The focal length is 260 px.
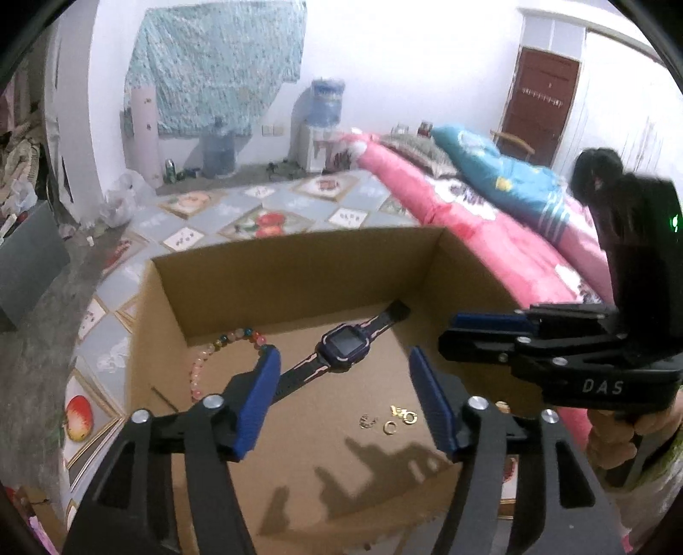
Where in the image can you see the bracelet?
(205,363)

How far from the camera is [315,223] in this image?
0.424 metres

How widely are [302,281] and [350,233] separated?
0.061m

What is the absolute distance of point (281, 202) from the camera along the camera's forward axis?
0.467 meters

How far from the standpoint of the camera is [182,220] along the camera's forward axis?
0.390 metres

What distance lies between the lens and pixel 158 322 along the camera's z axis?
163mm

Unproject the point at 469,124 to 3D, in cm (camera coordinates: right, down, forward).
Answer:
(131.9, -169.0, 208.6)

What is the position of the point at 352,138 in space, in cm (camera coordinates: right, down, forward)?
(3.4, -47.8, 74.4)

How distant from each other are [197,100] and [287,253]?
188.7 cm

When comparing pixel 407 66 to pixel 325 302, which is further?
pixel 407 66

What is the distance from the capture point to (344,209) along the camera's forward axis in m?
0.456

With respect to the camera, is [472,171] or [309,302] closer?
[309,302]

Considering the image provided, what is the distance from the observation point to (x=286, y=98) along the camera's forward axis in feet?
5.021

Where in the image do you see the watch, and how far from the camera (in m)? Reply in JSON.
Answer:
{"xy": [342, 347], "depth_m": 0.246}

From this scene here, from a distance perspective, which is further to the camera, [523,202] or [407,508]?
[523,202]

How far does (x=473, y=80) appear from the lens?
172.2 centimetres

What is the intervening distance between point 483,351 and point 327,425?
149 millimetres

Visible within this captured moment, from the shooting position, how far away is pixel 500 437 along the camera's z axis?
0.190 ft

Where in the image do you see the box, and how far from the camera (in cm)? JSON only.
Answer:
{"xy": [298, 273], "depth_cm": 22.7}

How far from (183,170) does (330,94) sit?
47.17 inches
